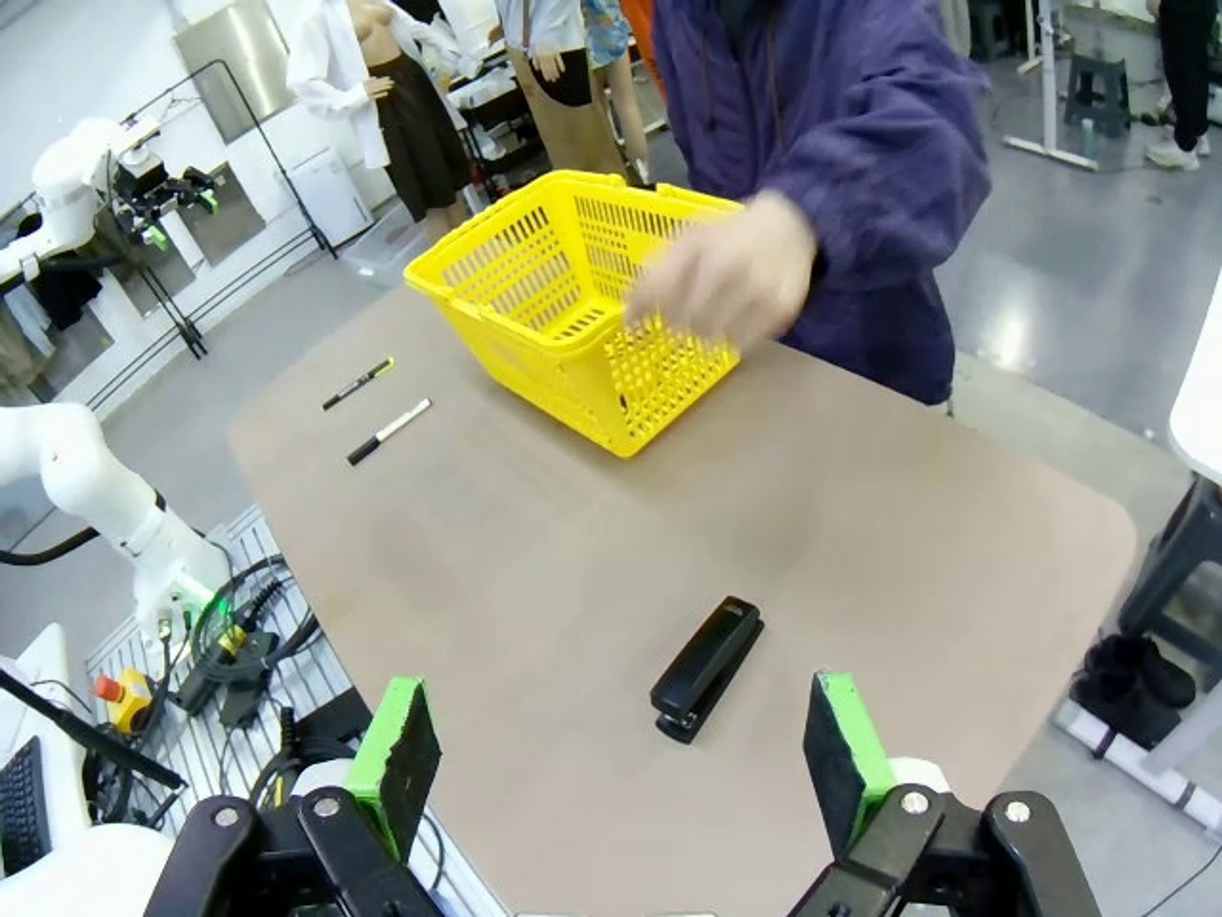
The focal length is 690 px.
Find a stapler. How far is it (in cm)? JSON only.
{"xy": [705, 669], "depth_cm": 50.0}
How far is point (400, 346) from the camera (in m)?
1.050
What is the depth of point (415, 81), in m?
2.070
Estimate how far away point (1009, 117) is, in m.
2.885
